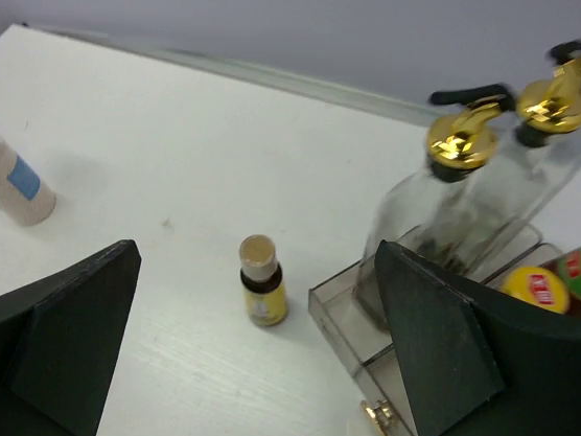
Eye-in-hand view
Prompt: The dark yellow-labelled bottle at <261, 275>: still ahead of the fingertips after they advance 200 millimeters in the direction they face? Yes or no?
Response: no

